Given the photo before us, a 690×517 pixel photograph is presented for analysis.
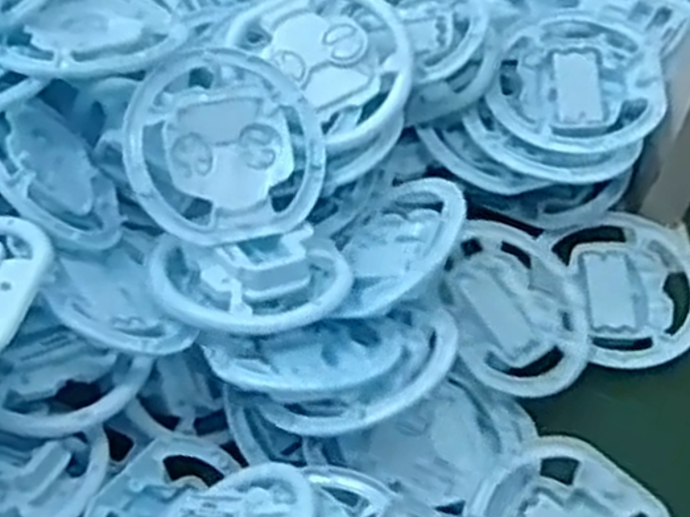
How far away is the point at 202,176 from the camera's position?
20.58 inches

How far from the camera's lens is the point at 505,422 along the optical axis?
1.908 ft

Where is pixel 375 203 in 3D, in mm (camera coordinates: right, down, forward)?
(15, -31, 591)

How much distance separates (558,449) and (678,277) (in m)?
0.157

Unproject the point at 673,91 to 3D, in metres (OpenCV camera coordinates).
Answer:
(0.184, -0.095, 0.613)

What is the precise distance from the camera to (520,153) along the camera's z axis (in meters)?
0.608

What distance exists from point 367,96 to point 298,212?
0.080 meters

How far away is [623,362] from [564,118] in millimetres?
146

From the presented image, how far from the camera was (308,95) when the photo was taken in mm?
559

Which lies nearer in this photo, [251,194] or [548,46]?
[251,194]

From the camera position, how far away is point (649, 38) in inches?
25.31

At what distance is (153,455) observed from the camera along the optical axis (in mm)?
514

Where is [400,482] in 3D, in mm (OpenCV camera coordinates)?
(26, 115, 541)

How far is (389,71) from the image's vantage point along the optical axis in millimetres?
567

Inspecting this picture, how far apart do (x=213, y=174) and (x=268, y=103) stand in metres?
0.048

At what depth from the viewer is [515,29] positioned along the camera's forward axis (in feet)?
2.110

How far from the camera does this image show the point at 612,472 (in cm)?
55.2

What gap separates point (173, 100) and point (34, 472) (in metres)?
0.195

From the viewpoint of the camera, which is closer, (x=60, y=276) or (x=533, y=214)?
(x=60, y=276)

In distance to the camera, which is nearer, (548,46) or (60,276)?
(60,276)

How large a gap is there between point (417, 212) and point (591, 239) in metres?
0.156
